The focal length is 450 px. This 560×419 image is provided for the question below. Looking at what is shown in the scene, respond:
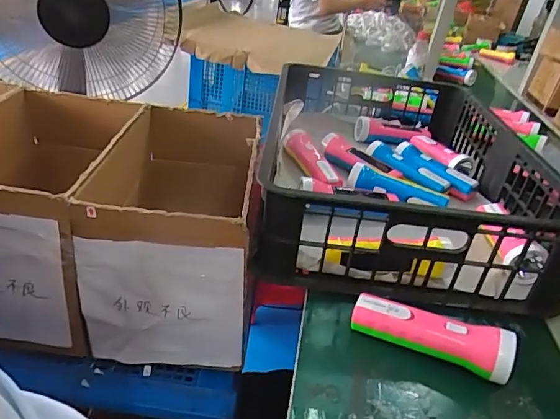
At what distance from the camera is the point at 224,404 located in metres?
0.617

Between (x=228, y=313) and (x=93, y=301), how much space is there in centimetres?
17.9

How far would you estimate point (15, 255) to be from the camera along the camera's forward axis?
54.7 centimetres

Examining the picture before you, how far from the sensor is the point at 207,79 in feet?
4.885

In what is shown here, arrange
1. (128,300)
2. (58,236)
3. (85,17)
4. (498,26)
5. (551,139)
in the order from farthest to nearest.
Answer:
(498,26), (551,139), (85,17), (128,300), (58,236)

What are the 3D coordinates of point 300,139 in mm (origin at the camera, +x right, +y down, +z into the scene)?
(37, -130, 827)

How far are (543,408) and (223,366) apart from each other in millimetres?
396

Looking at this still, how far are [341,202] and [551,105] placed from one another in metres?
1.117

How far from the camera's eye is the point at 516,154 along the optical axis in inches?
27.26

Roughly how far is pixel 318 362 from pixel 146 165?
1.809 ft

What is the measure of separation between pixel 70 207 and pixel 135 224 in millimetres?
76

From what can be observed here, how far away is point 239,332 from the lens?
0.604 m

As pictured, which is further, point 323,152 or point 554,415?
point 323,152

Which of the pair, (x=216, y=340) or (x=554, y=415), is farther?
(x=216, y=340)

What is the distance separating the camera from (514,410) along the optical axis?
43.6cm

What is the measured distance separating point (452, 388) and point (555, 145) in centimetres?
106.9

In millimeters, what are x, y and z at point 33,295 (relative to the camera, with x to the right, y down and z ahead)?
(-318, 111, 580)

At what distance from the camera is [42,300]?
58.6cm

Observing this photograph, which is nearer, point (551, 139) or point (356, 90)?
point (356, 90)

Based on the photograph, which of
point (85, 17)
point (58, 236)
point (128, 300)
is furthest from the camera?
point (85, 17)

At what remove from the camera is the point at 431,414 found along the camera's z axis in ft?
1.390

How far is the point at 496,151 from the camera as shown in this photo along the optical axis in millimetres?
756

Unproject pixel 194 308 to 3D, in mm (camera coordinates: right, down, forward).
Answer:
(-111, 129, 582)
